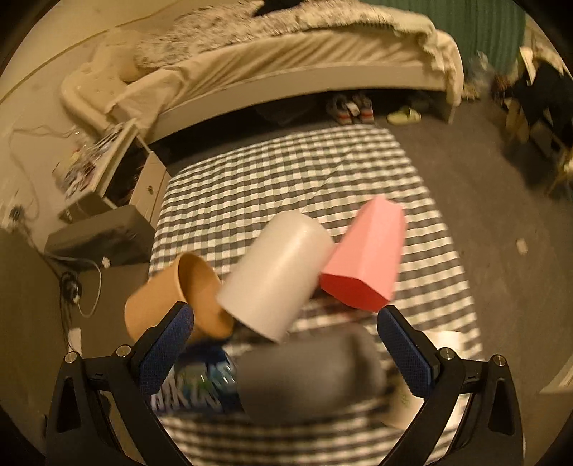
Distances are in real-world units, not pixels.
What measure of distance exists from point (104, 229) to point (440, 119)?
69.38 inches

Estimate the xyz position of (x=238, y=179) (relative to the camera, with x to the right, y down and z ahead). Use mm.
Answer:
(-68, -88, 304)

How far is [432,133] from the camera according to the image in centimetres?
95.6

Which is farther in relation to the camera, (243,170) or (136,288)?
(136,288)

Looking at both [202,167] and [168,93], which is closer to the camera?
[202,167]

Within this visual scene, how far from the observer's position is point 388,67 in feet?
2.36

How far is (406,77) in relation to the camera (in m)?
0.75

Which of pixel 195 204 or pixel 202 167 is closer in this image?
pixel 195 204

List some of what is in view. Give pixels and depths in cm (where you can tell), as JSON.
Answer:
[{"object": "checked table", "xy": [272, 179], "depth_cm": 29.1}, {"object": "pink faceted cup", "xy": [365, 258], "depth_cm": 15.7}, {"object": "brown paper cup", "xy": [172, 298]}, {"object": "white cup", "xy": [276, 272], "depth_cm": 16.6}, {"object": "blue-labelled bottle", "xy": [201, 380], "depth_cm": 13.4}, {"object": "grey cup", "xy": [308, 376], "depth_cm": 12.4}]

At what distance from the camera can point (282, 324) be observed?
161 mm

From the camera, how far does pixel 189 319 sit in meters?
0.10

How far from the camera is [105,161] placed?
2.014ft

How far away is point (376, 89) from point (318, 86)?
550 millimetres

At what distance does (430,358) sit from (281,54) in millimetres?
1071

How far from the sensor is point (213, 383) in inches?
5.32

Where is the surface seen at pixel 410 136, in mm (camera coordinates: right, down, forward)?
(678, -570, 967)

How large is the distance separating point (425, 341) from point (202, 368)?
151 mm

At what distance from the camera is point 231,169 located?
318 mm
